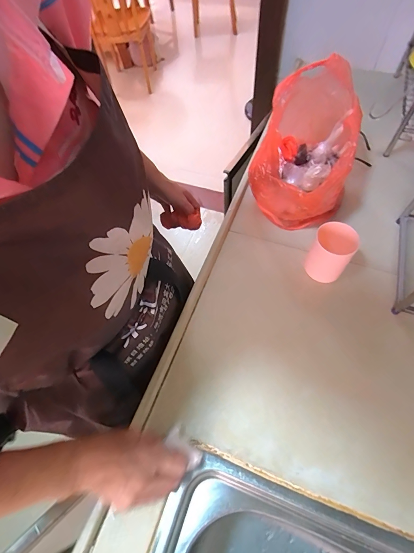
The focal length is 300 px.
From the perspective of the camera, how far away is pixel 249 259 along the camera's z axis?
0.60 metres

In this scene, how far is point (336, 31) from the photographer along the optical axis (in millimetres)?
839

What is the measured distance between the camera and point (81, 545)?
372 mm

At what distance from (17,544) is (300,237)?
67.3cm

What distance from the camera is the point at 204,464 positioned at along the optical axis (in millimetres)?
414

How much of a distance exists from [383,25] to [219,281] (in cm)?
84.6

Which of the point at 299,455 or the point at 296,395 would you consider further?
the point at 296,395

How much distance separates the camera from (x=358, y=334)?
0.50m

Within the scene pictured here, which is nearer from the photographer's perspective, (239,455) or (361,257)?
(239,455)

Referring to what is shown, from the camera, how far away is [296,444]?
0.42 meters

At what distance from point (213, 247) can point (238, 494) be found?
41.0cm

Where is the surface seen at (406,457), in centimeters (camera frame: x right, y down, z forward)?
(27.0, 24.6, 40.1)

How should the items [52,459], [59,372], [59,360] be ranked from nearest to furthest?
[59,360] → [59,372] → [52,459]

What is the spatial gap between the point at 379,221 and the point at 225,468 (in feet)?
1.87

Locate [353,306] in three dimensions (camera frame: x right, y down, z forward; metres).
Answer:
(0.260, 0.053, 0.523)

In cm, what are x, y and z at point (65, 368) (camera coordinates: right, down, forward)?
(-14.5, 9.4, 30.4)

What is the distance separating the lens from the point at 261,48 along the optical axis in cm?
92.4

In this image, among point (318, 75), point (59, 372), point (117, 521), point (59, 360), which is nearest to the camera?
point (59, 360)

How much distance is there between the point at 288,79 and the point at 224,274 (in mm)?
363

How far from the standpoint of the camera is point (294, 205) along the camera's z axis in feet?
1.82

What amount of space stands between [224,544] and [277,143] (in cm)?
71.1

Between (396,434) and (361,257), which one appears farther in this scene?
(361,257)

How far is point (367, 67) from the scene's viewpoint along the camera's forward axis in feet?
2.90
